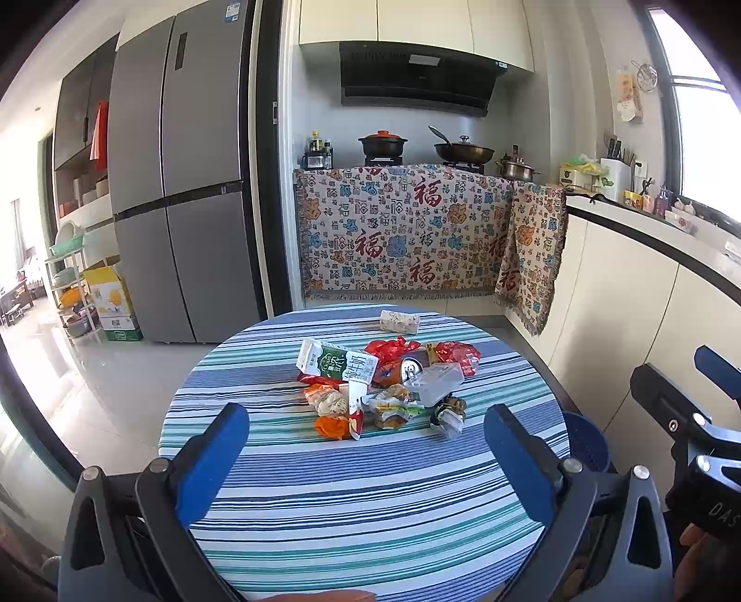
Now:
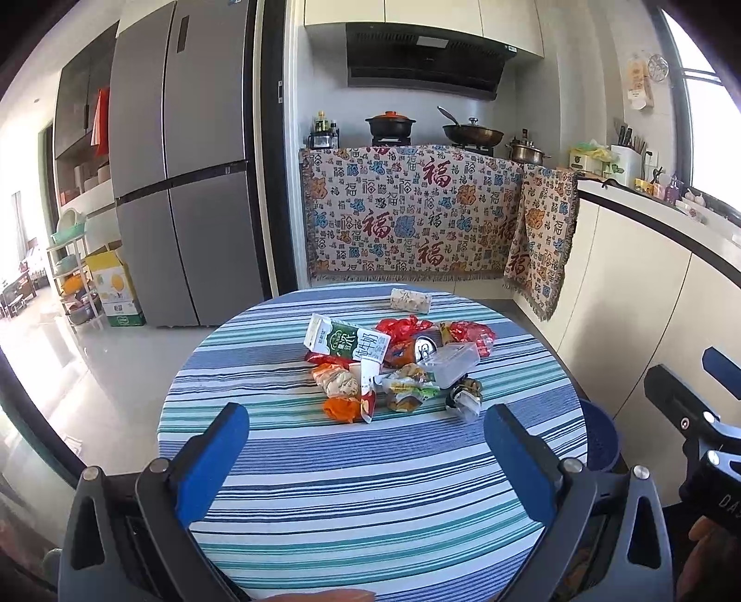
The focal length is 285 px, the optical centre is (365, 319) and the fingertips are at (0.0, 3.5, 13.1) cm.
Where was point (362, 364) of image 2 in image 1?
[350, 385]
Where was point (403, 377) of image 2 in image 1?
[389, 397]
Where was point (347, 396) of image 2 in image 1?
[336, 415]
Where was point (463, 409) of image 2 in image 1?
[446, 427]
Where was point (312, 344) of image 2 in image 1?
[304, 366]
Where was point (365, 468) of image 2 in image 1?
[354, 481]
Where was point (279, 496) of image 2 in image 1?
[273, 507]
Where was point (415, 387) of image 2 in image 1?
[400, 407]
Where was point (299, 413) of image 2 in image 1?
[292, 430]
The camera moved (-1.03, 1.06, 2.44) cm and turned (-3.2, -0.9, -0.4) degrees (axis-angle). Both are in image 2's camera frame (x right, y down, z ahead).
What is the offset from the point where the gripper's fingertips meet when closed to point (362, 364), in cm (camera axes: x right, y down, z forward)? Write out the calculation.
Match in image 1: (350, 385)
Lens distortion: small
With the camera's turn undone = (350, 385) rotated by (3.2, 0.9, 0.4) degrees = (354, 368)
Shift in x = 354 - 362 = -8 px, too small to triangulate
Depth ≈ 33.3 cm
Right of the camera = (x - centre x) * depth / focal length = (362 - 365) * 33.3 / 285 = -0.4 cm
Down from the camera = (y - centre y) * depth / focal length = (364 - 319) * 33.3 / 285 = 5.3 cm
Offset = (right, down, depth) - fingertips = (-0.4, 5.3, 33.3) - (0.0, 3.5, 13.1) = (-0.4, 1.8, 20.2) cm
Between the fingers? no
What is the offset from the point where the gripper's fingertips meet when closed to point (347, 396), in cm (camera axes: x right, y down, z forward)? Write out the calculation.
Match in image 1: (336, 415)
Lens distortion: small
With the camera's turn undone = (336, 415) rotated by (3.2, 0.9, 0.4) degrees = (340, 397)
Shift in x = 340 - 347 = -7 px, too small to triangulate
Depth ≈ 35.1 cm
Right of the camera ≈ -2.4 cm
Down from the camera ≈ 9.6 cm
Offset = (right, down, depth) - fingertips = (-2.4, 9.6, 35.1) - (0.0, 3.5, 13.1) = (-2.4, 6.1, 22.0) cm
Between the fingers? no
